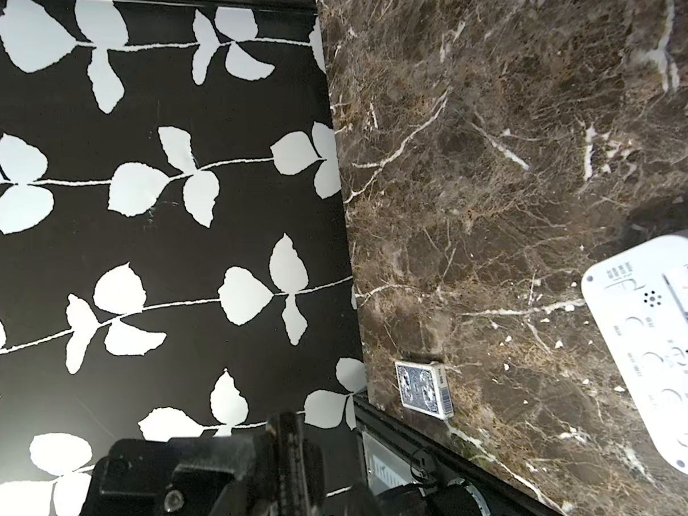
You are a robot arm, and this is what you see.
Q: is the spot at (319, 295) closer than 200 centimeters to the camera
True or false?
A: true
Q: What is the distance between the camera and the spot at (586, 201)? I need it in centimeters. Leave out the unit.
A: 35.0
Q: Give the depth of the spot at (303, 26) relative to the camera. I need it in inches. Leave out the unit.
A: 29.3
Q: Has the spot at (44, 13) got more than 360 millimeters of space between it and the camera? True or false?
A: true
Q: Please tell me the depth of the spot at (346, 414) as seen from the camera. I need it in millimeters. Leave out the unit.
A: 777
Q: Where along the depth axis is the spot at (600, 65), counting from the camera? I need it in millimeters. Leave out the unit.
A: 329
